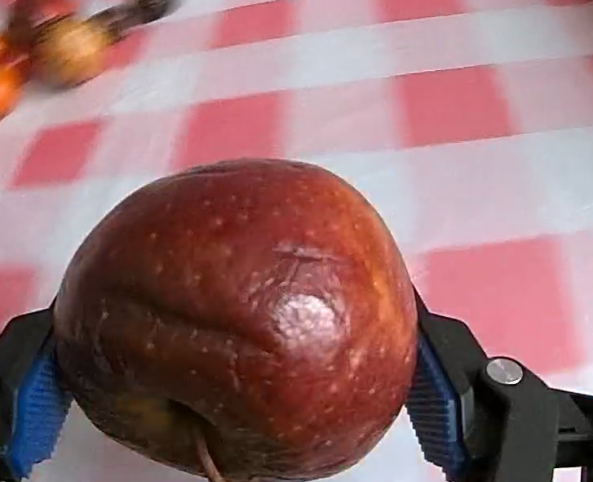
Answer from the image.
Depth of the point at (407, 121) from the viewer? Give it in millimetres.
233 mm
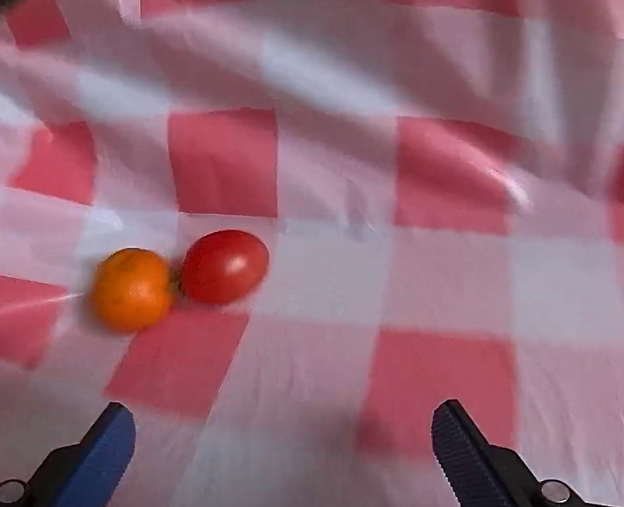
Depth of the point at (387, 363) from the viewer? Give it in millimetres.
151 mm
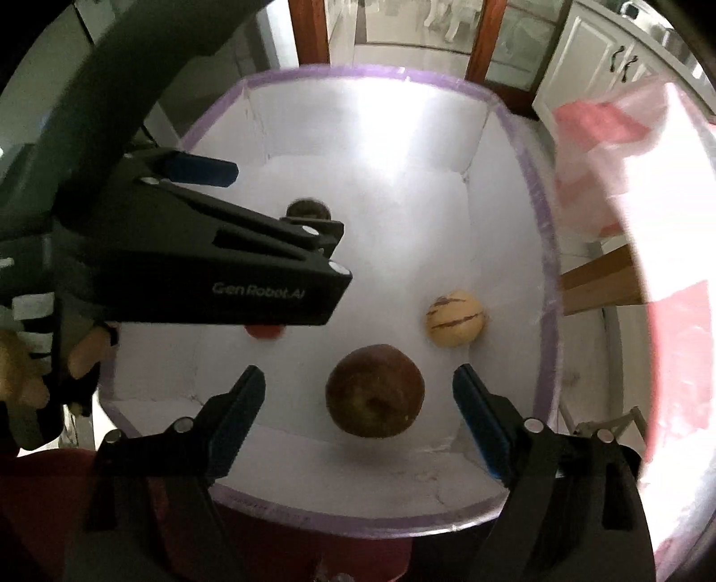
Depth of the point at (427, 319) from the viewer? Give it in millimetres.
202 mm
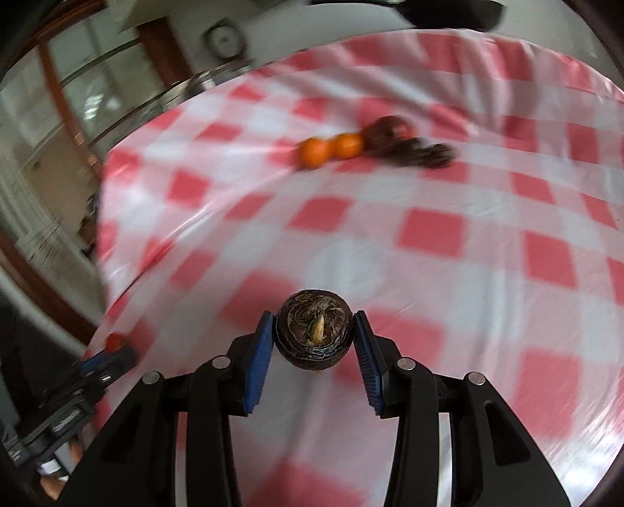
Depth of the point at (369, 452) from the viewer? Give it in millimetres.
94 mm
